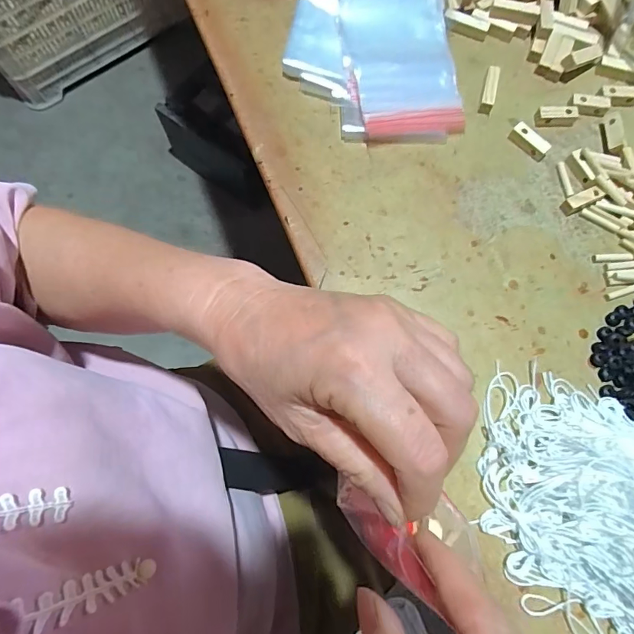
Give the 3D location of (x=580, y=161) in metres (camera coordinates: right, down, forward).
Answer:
(0.203, -0.119, 0.328)

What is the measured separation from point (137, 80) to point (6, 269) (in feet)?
3.97

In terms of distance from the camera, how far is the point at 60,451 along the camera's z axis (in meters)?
0.21

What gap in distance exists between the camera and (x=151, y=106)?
1210 mm

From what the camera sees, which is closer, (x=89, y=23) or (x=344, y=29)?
(x=344, y=29)

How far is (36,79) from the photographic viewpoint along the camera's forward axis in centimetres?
114.9

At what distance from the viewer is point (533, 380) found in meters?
0.29

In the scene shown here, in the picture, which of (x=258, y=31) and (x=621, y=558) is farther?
(x=258, y=31)

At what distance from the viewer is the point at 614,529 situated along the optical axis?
230 mm

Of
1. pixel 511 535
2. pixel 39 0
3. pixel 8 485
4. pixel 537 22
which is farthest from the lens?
pixel 39 0

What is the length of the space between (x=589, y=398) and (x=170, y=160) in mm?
1213

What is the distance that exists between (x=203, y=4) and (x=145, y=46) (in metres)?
1.07

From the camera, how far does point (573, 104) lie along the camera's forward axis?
13.63 inches

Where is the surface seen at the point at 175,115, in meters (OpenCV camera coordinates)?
(-0.340, -0.485, 1.025)

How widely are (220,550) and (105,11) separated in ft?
4.61

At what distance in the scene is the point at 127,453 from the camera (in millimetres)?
248

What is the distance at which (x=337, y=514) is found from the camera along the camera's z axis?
19.22 inches

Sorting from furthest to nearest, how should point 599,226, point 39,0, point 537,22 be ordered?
point 39,0 → point 537,22 → point 599,226

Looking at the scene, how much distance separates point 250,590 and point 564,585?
0.23m

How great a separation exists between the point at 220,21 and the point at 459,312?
1.063 ft

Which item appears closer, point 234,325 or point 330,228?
point 234,325

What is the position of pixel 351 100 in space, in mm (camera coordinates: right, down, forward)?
(27, -174, 343)

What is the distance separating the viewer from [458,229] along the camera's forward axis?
32.2cm
